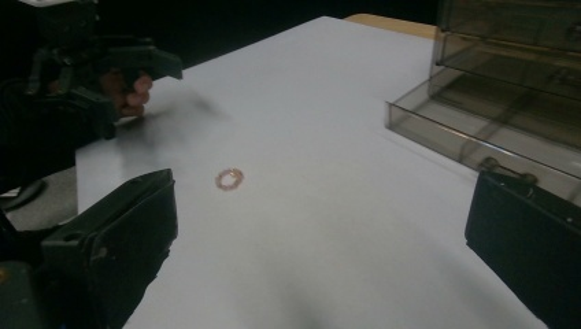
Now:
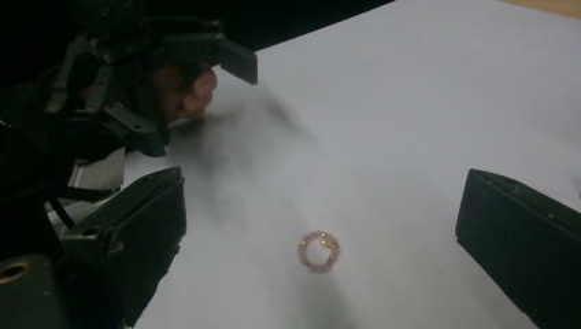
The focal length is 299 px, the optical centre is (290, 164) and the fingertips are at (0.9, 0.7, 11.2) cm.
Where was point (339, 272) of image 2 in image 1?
[242, 188]
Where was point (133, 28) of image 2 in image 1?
[85, 42]
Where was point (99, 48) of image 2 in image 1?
[60, 54]
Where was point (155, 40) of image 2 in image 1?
[103, 50]
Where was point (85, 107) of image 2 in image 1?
[53, 93]
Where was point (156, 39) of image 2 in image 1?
[103, 49]
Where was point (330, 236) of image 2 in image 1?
[237, 170]
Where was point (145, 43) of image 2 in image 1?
[96, 52]
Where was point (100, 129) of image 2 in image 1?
[66, 105]
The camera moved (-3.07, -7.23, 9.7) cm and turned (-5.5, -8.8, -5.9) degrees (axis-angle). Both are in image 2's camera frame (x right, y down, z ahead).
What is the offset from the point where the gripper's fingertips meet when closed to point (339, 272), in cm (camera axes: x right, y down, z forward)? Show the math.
Same point in image 1: (242, 188)
Lens distortion: small
Corrected for the turn = (242, 188) rotated by (5.5, 8.8, 5.9) degrees = (288, 156)
Parallax in y = 156 - 272 = -116 px
Pixels from centre = 156 - 164 = -8 px
Depth = (focal length × move down - pixels from centre × move ahead) / parallax = (299 × (-7.23) - (-8) × 9.7) / (-116) = (-2161.77 - (-77.6)) / (-116) = -2084.17 / (-116) = 18.0 cm
Right of the camera = (x - centre x) × depth / focal length = (339 - 290) × 18.0 / 299 = 2.9 cm
Down from the camera = (y - centre y) × depth / focal length = (272 - 164) × 18.0 / 299 = 6.5 cm
From the fingertips = (right, down, depth) - fingertips = (2.9, 6.5, 18.0) - (0.9, 0.7, 11.2) = (2.0, 5.8, 6.8) cm
Between the fingers? no
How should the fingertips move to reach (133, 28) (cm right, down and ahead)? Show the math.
Same point in image 1: (85, 42)
Lens distortion: small
Corrected for the turn = (85, 42) rotated by (5.5, 8.8, 5.9) degrees = (153, 2)
Parallax in y = 2 - 28 = -26 px
Pixels from centre = 2 - 164 = -162 px
Depth = (focal length × move down - pixels from centre × move ahead) / parallax = (299 × (-7.23) - (-162) × 9.7) / (-26) = (-2161.77 - (-1571.4)) / (-26) = -590.37 / (-26) = 22.7 cm
Right of the camera = (x - centre x) × depth / focal length = (133 - 290) × 22.7 / 299 = -11.9 cm
Down from the camera = (y - centre y) × depth / focal length = (28 - 164) × 22.7 / 299 = -10.3 cm
From the fingertips = (right, down, depth) - fingertips = (-11.9, -10.3, 22.7) - (0.9, 0.7, 11.2) = (-12.8, -11.0, 11.5) cm
Between the fingers? no
